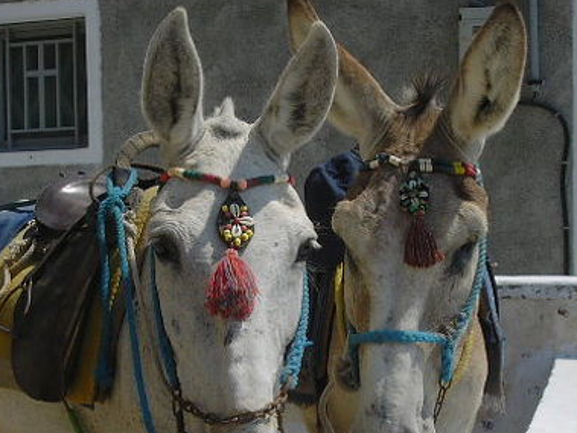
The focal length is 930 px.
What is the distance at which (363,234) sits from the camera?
2.69 m

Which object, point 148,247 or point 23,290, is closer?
point 148,247

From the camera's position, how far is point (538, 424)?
3.17m

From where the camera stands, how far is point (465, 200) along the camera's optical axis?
285 cm

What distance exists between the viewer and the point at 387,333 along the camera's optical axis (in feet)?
8.27

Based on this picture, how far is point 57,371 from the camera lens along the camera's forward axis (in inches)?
112

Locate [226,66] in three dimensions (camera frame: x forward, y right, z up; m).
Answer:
(8.22, -0.55, 1.31)

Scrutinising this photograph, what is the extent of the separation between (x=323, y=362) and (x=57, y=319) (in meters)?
1.02

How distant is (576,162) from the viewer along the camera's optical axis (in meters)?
7.53

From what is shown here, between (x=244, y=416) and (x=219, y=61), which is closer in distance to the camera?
(x=244, y=416)

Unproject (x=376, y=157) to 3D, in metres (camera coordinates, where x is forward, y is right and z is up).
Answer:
(2.94, 0.27, 0.18)

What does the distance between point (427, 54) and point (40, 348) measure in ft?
18.3

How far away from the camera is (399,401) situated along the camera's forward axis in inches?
95.7

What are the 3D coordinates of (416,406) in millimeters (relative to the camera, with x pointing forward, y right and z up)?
(2485, 342, -507)

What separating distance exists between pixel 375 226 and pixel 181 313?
698 millimetres

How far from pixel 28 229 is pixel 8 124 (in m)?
5.53

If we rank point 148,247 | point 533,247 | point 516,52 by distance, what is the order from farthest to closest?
1. point 533,247
2. point 516,52
3. point 148,247

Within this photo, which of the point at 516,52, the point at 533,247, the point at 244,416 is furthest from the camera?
the point at 533,247

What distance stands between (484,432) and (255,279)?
129 inches

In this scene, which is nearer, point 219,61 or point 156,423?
point 156,423

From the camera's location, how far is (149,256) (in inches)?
97.5

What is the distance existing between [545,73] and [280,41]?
2205mm

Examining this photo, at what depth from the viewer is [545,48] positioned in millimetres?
7654
